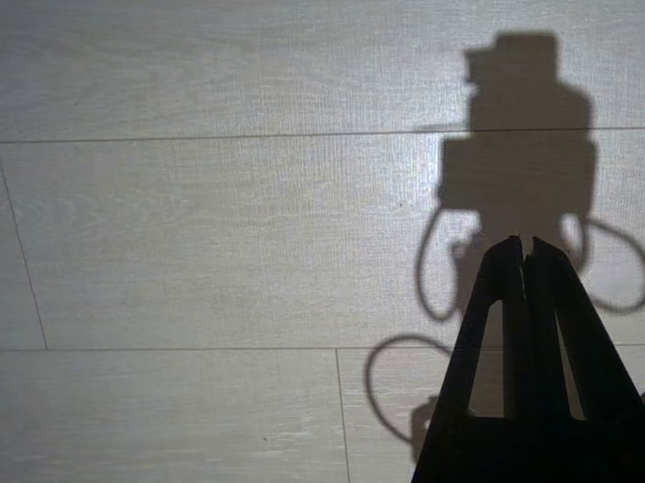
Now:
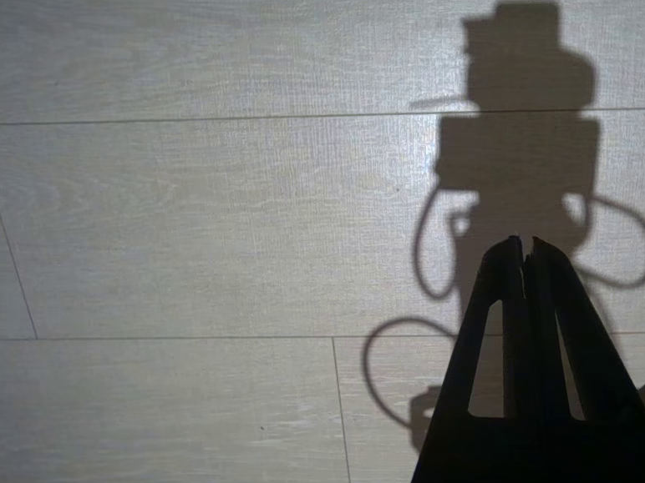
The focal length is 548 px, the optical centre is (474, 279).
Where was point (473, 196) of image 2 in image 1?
[473, 217]
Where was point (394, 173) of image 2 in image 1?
[398, 189]
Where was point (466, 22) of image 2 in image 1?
[468, 53]
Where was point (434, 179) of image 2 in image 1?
[437, 202]
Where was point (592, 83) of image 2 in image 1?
[588, 105]
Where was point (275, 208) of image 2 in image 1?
[282, 222]
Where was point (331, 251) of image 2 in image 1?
[336, 264]
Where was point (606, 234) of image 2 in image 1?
[602, 256]
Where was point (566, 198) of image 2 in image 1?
[564, 220]
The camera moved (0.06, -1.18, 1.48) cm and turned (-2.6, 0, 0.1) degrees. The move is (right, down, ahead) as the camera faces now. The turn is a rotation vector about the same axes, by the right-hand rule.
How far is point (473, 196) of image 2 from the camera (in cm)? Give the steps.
Same point in image 1: (473, 217)
Lens distortion: small
With the camera's turn undone = (473, 217) rotated by (2.6, 0, -0.1) degrees = (473, 192)
Disparity in y = 192 - 196 = -4 px, too small to triangulate
Estimated depth: about 46.4 cm
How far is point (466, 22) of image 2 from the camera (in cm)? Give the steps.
Same point in image 1: (468, 53)
Lens distortion: small
With the camera's turn undone = (468, 53) rotated by (2.6, 0, -0.1) degrees = (467, 23)
Disparity in x = 467 - 466 = 1 px, too small to triangulate
Estimated depth: about 42.3 cm
